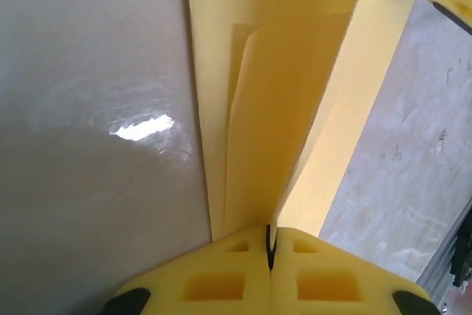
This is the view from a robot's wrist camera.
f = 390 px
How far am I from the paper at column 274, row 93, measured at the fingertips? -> Around 0.042 metres to the paper at column 274, row 93.
